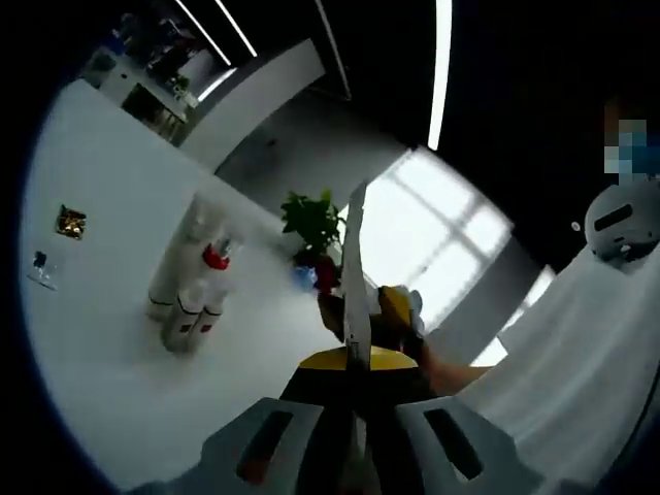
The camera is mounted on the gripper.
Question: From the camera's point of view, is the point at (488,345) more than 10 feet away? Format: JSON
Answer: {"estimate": false}

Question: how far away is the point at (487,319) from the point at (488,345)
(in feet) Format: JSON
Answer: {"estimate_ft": 1.1}

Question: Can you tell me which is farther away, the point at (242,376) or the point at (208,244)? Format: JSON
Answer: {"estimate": "point at (242,376)"}

